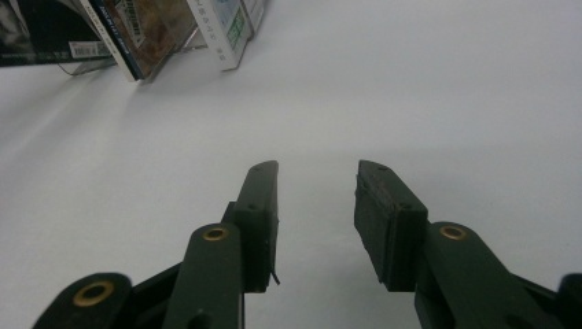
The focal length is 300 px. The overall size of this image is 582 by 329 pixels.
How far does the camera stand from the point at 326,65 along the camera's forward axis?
0.221 metres

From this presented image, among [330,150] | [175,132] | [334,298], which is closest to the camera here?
[334,298]

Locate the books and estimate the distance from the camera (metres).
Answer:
(172, 34), 0.296 metres

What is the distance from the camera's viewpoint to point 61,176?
0.746 feet

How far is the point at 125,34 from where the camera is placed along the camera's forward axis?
243 mm

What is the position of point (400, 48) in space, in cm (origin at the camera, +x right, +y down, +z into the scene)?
(7.7, -8.2, 20.9)

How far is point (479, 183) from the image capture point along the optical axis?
0.135 meters

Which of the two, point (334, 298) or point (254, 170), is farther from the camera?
point (334, 298)

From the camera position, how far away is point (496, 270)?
5.7 centimetres

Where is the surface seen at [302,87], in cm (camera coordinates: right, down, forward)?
(0.8, -5.6, 21.3)

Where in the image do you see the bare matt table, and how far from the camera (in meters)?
(412, 82), 0.186 meters

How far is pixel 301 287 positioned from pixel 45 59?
0.334m

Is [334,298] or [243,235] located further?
[334,298]

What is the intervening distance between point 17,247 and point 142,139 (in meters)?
0.103

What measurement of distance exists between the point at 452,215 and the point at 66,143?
0.295 meters

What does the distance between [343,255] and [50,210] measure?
0.205 m

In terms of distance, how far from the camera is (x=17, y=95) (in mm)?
355

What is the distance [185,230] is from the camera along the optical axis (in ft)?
0.536

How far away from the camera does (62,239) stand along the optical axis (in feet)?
0.609
